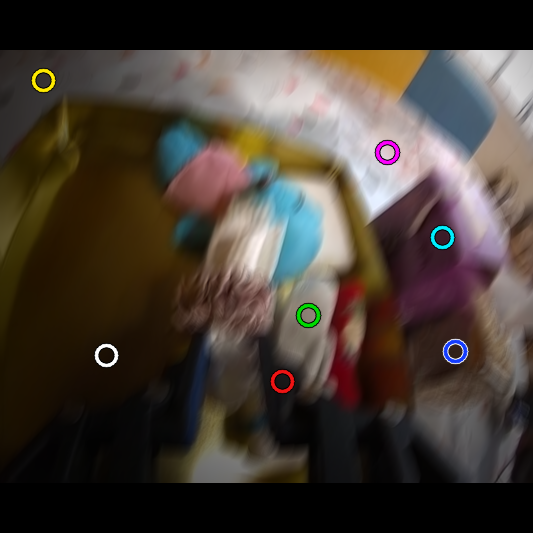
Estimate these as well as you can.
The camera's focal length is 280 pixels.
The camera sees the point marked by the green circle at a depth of 16.7 cm.
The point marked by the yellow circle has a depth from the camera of 22.0 cm.
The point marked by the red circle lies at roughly 8.5 cm from the camera.
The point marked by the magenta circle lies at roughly 58.0 cm from the camera.
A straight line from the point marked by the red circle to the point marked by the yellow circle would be 43.6 cm long.
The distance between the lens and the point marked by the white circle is 14.0 cm.
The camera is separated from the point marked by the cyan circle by 18.0 cm.
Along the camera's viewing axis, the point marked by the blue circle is 18.8 cm out.
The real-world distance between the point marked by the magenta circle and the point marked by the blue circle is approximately 53.2 cm.
